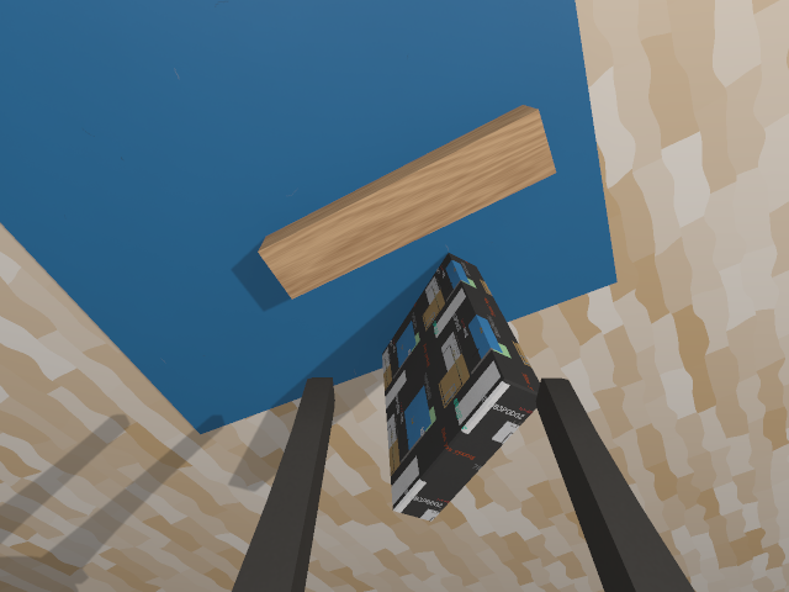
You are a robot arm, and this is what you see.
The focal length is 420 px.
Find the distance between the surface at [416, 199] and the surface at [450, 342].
7 cm

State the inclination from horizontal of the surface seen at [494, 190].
0 degrees

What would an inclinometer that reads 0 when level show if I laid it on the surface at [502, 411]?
0 degrees

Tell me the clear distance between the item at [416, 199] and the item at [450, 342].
2 cm

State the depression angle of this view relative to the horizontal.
60 degrees

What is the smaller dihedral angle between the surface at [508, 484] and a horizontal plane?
0 degrees

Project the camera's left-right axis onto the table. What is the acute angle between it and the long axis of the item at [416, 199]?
26 degrees

